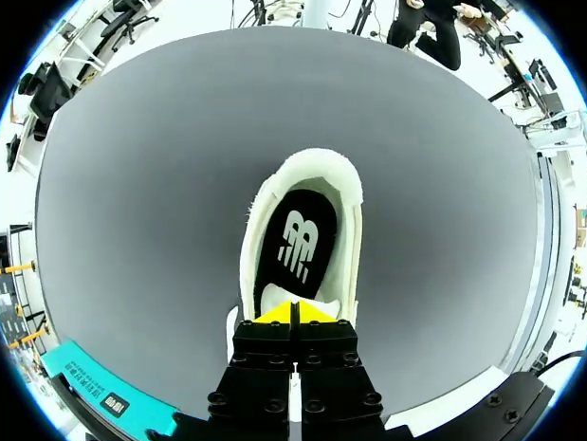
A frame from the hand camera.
more distant of the spot at pixel (125,194) / the spot at pixel (304,323): The spot at pixel (125,194)
the spot at pixel (212,186) depth (from camera): 20.9 cm
the spot at pixel (317,79) range from camera: 21.4 cm
